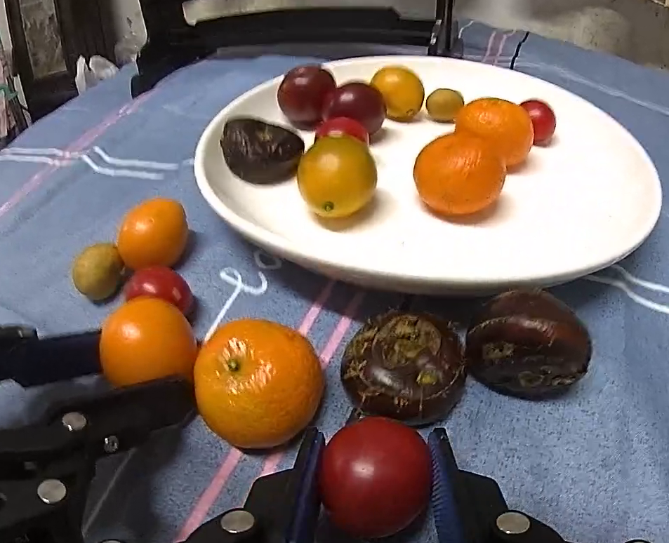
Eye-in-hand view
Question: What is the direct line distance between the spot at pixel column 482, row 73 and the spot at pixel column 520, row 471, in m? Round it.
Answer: Estimated: 0.29 m.

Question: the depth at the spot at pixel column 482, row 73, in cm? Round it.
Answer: 30 cm, roughly.

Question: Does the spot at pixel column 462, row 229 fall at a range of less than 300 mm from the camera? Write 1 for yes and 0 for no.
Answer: 1

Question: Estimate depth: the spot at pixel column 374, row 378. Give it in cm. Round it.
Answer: Approximately 13 cm.

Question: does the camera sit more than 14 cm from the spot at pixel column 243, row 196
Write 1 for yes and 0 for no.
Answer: 1

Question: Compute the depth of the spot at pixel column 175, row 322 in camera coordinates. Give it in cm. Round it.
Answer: I'd estimate 15 cm.

